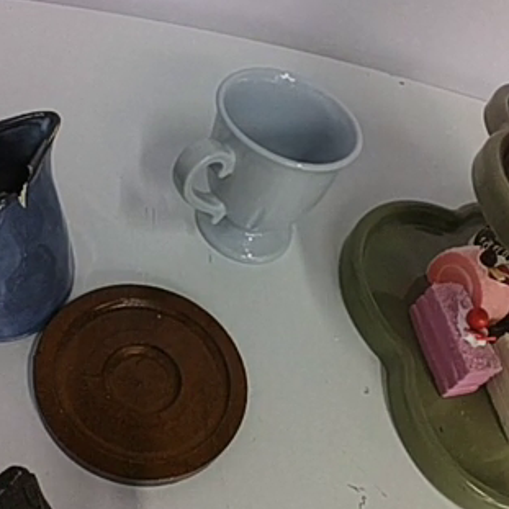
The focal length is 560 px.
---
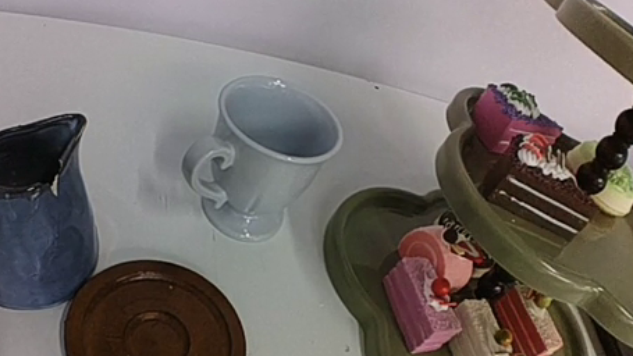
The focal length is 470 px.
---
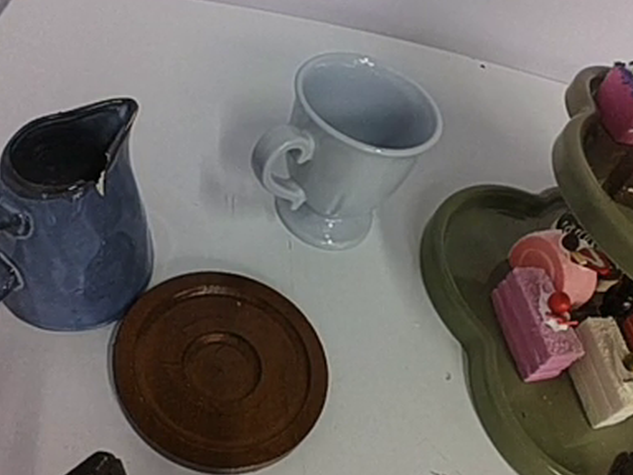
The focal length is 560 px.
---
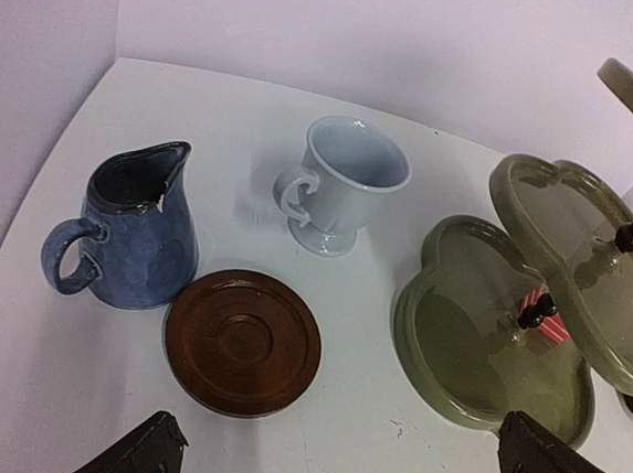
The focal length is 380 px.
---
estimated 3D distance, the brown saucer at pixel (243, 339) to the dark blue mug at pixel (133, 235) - 0.10 m
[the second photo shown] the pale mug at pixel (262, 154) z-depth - 0.28 m
